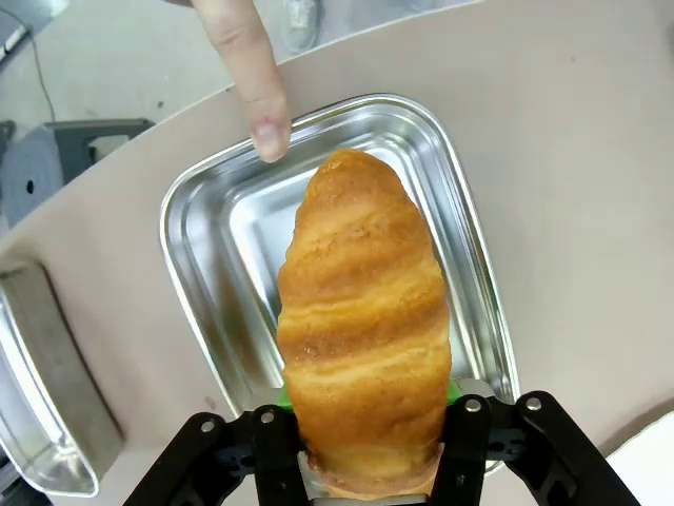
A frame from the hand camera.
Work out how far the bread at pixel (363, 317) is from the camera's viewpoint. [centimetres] 9.9 cm.
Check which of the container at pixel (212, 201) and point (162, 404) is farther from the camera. Point (162, 404), it's more distant.
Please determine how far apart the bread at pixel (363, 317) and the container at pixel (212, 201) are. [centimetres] Roughly 10.9 cm in a straight line.
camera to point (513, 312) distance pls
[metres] Roughly 0.200 m.
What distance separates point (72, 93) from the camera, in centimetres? Roughly 112.8 cm.
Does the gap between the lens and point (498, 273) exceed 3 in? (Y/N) Y
